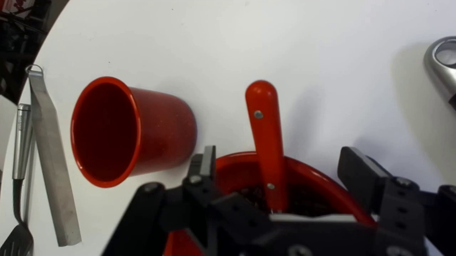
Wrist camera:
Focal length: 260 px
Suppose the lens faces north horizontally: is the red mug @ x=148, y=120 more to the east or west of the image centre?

West.

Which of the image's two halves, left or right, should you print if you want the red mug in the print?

Left.

